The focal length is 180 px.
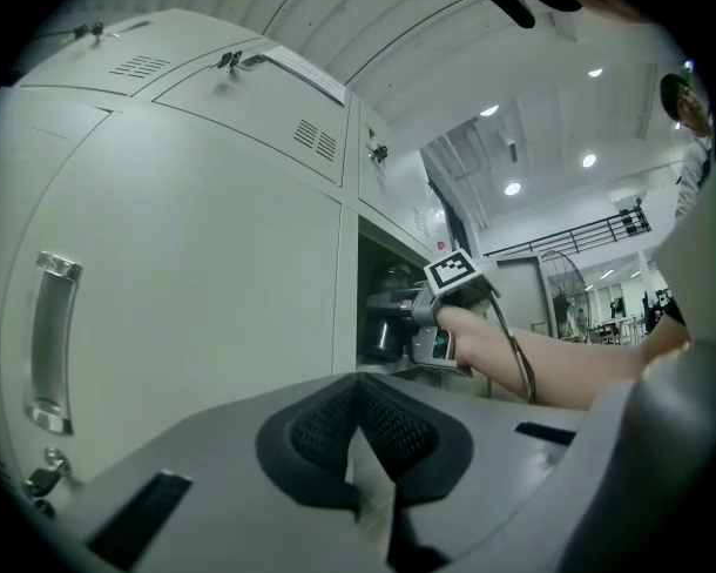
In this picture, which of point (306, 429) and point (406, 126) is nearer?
point (306, 429)

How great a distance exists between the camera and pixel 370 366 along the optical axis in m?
0.269

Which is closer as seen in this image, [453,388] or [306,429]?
[306,429]

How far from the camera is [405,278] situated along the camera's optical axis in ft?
1.067

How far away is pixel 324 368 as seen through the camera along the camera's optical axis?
15.6 cm

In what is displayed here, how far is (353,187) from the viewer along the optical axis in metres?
0.247

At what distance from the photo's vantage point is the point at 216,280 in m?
0.110

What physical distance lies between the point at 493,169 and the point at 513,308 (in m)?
6.158

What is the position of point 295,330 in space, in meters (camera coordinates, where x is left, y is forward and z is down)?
(0.054, 0.145, 0.038)

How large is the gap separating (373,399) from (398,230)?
0.286 m

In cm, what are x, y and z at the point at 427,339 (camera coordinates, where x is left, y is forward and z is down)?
(-8.9, 21.3, 6.8)

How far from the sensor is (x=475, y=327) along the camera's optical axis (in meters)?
0.198

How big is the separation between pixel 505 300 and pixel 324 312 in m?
0.386

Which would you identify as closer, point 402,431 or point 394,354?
point 402,431

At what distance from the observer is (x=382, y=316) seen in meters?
0.278

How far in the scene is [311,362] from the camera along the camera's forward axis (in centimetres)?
14.8

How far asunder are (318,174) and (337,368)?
0.751ft

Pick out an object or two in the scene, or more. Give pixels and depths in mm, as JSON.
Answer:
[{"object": "bottle", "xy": [386, 322], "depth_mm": 272}]
